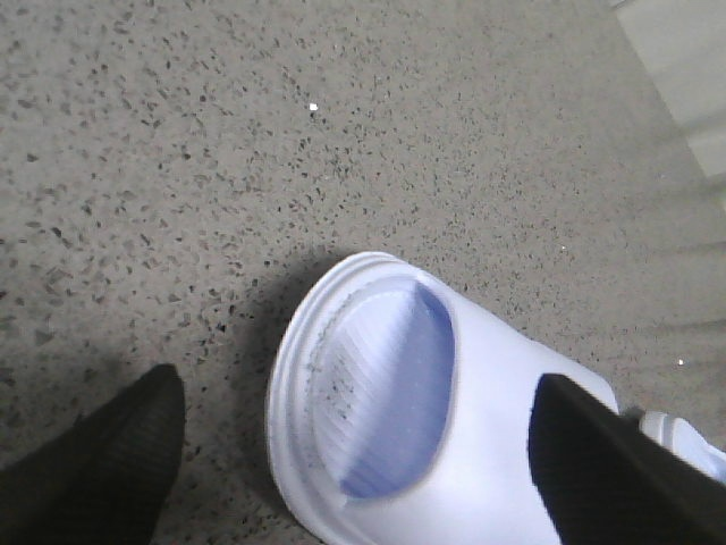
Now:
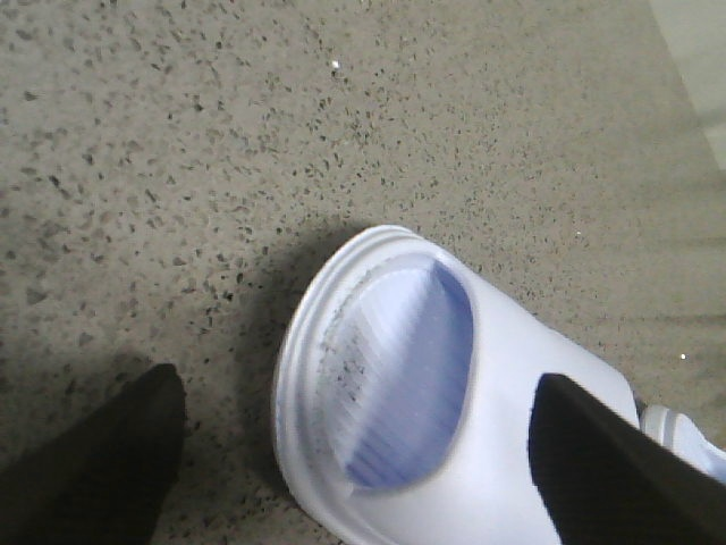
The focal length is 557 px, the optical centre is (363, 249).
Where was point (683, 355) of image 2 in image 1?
[681, 361]
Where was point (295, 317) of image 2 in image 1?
[283, 342]
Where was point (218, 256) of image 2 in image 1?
[210, 290]
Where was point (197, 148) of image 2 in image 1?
[187, 192]
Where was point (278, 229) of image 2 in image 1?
[266, 262]
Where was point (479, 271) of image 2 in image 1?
[464, 290]
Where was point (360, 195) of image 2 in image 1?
[343, 225]
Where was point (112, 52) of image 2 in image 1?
[105, 113]
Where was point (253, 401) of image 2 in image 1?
[250, 425]
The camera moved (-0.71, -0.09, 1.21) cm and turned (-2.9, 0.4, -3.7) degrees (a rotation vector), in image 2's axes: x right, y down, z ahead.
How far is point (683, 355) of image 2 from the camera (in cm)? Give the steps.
Match in image 1: (681, 361)
Lens distortion: small
Without the rotation = (681, 361) rotated by (2.9, -0.4, 3.7) degrees = (666, 351)
Shift in x = 666 − 683 = -17 px
Pixels from centre = 666 − 363 = 303 px
Depth = (focal length × move right − pixels from centre × move ahead) ÷ shift = (557 × (-0.71) − 303 × 1.21) ÷ (-17) = (-395.47 − 366.63) ÷ (-17) = -762.1 ÷ (-17) = 44.8 cm
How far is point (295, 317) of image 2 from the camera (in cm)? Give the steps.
Match in image 1: (283, 342)
Lens distortion: small
Without the rotation = (283, 342) rotated by (2.9, -0.4, 3.7) degrees = (275, 308)
Shift in x = 275 − 295 = -20 px
Pixels from centre = 275 − 363 = -88 px
Depth = (focal length × move right − pixels from centre × move ahead) ÷ shift = (557 × (-0.71) − (-88) × 1.21) ÷ (-20) = (-395.47 − (-106.48)) ÷ (-20) = -288.99 ÷ (-20) = 14.4 cm
